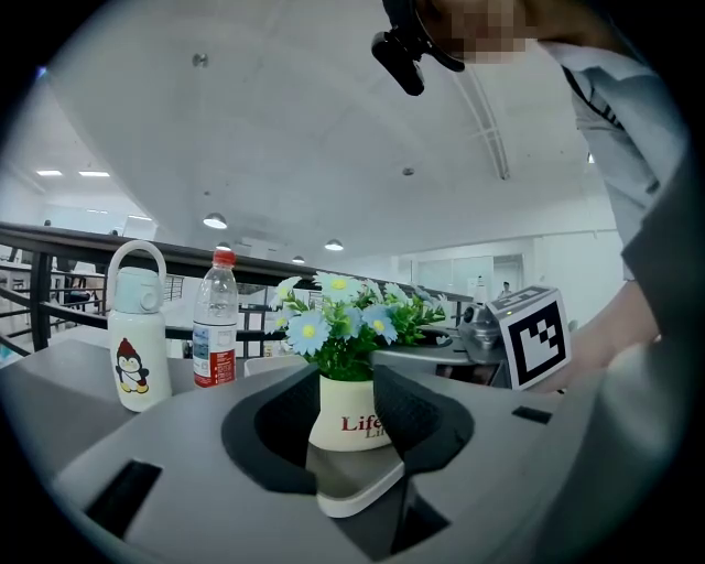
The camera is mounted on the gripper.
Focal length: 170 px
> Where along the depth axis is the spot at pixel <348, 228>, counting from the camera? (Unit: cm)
~577.6 centimetres.
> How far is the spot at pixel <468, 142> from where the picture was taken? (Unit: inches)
~78.4 inches.
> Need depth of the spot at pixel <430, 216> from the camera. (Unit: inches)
~142.7 inches.
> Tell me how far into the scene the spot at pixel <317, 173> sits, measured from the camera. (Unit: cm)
~336.6 centimetres.
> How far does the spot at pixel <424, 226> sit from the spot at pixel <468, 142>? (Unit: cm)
~205.7 centimetres.
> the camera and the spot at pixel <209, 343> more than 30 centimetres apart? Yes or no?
No.
